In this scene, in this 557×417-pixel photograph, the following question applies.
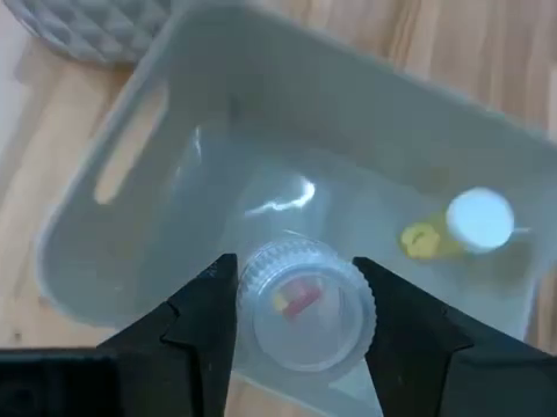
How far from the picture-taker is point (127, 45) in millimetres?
208

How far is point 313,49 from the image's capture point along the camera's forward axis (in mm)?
172

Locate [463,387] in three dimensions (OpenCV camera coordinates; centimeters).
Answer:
(2.8, 2.7, 5.8)

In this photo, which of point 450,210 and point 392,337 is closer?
point 392,337

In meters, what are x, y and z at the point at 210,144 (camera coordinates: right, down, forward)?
(-0.040, -0.038, 0.221)

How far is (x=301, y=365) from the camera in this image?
8.6 cm

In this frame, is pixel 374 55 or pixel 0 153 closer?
pixel 0 153

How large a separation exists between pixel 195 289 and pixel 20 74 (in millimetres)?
217

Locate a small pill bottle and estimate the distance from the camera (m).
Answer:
[298,302], 0.085 m

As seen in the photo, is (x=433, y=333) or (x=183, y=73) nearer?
(x=433, y=333)

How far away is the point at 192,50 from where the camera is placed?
169 mm

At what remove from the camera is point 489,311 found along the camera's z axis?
21.9 centimetres

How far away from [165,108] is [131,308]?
0.102 metres

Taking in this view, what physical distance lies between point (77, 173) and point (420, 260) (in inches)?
7.22

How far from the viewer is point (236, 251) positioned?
207 mm

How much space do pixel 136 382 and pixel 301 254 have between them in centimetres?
5.1

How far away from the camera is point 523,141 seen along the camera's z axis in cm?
16.8

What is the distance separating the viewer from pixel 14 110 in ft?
0.698
